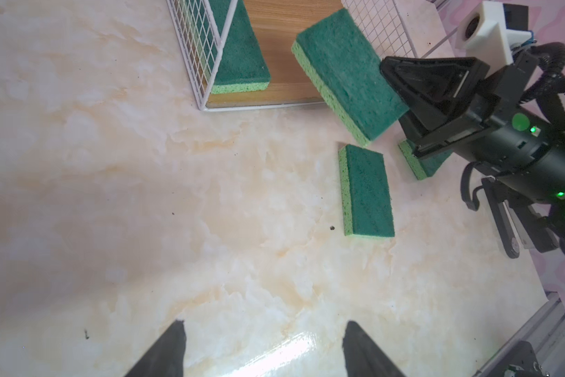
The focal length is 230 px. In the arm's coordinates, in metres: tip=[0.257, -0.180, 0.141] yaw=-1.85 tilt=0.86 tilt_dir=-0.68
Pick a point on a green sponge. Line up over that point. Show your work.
Green sponge: at (337, 57)
Where the gripper would land: (197, 305)
Error right in the image ≈ 0.099 m
Error up in the image ≈ 0.216 m
Image right, in the arm's axes = (cos(yaw), sin(yaw)) = (cos(-1.85), sin(-1.85)) = (-0.276, -0.961)
Image up, in the arm's axes = (-sin(yaw), cos(yaw)) = (0.961, -0.276)
Move = error right × image right + error up × image up = 0.099 × (-0.276, -0.961) + 0.216 × (0.961, -0.276) = (0.180, -0.155) m
New position = tip + move = (0.257, -0.180) + (0.180, -0.155) = (0.437, -0.335) m
Distance to move = √(0.180² + (-0.155)²) = 0.238 m
Lined up to begin with (within 0.02 m)? 0.238 ≥ 0.02, so no
